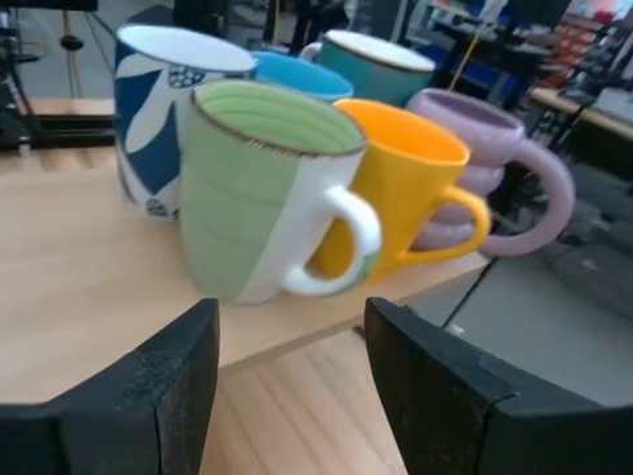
Q1. What horizontal-and-vertical displacement aligns the gripper with the blue mug at <173, 58>? Tell me briefly.
A1. Shift it 5.5 cm to the left and 6.6 cm up.

Q2. Before grasping the white handle at <348, 206>, what lateral and vertical alignment move is needed? Tell me briefly.
A2. The offset is 3.1 cm to the right and 0.2 cm up.

Q3. Side offset from my fingertips to the green mug at <273, 123>? Tell me briefly.
A3. Best guess: 0.1 cm to the left.

Q4. Point the gripper at the lilac mug at <487, 127>: going by the camera picture, up or down? Tell me briefly.
A4. Shift up, then it points at the lilac mug at <487, 127>.

Q5. For alignment with the lilac mug at <487, 127>, is a rightward move of the end effector required?
A5. Yes.

Q6. How far does the hand need to go straight ahead to be even with the white handle at <348, 206>? Tell me briefly.
A6. Around 8.9 cm forward.

